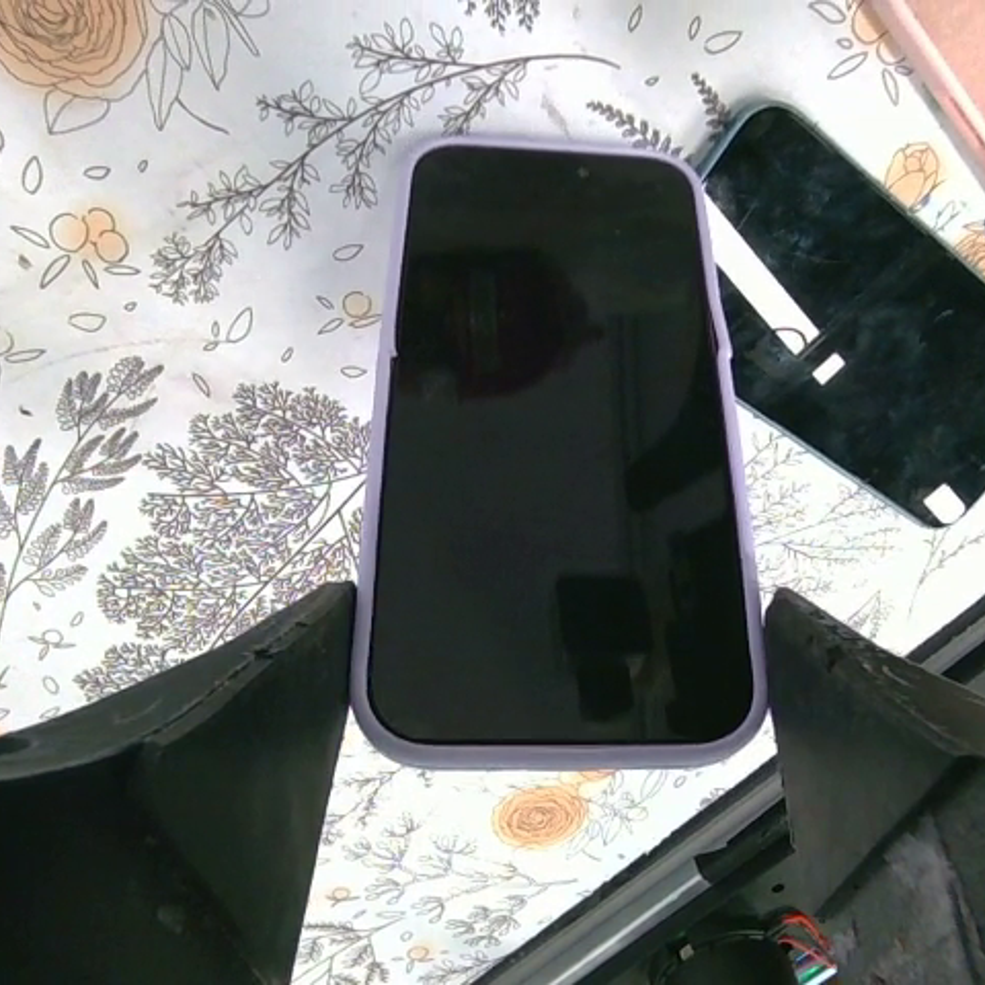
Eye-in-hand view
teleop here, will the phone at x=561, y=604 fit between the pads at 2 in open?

No.

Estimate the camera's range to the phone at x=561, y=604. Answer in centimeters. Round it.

14 cm.

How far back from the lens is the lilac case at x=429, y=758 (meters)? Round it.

0.13 m.

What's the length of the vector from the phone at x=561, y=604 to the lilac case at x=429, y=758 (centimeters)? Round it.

3 cm.

